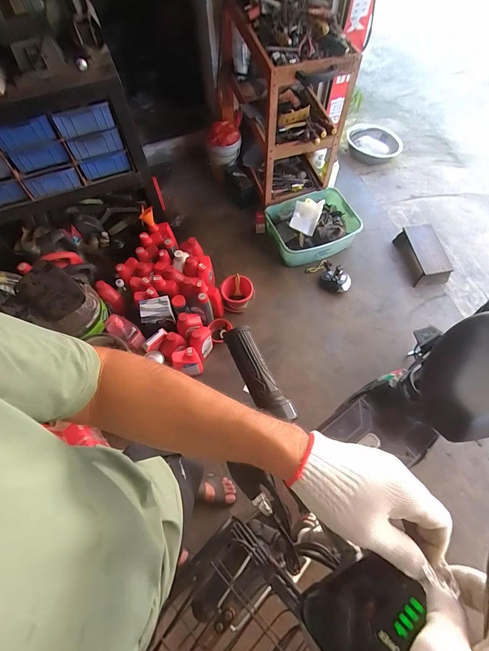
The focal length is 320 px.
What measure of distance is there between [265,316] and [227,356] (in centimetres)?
26.7

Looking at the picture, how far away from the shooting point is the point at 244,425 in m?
0.292

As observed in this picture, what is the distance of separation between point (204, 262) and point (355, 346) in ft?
2.681

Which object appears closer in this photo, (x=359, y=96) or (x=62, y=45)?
(x=62, y=45)

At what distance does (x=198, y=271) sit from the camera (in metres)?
1.444

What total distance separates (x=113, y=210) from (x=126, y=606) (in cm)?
181.1

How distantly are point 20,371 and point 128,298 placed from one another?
1336 mm

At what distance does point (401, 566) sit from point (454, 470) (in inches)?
50.36

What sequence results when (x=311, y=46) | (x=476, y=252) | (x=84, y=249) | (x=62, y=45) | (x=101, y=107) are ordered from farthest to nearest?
1. (x=476, y=252)
2. (x=84, y=249)
3. (x=311, y=46)
4. (x=101, y=107)
5. (x=62, y=45)

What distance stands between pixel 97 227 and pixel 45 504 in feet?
5.339

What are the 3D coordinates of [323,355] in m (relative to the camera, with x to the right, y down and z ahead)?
(0.363, 0.140, 1.478)

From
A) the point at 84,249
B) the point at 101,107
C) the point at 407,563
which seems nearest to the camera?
the point at 407,563

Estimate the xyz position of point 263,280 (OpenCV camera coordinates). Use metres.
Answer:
(0.101, -0.237, 1.700)

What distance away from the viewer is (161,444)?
328 millimetres

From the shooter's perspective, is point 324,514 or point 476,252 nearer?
point 324,514

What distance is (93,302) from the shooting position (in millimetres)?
1250

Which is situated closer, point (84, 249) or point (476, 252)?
point (84, 249)

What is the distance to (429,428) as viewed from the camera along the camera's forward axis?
3.181ft

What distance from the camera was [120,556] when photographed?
292 mm

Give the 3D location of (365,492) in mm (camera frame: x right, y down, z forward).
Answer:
(97, 134, 257)

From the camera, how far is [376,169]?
2.119m

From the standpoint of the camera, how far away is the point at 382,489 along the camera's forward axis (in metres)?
0.257

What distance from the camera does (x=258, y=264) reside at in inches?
69.96
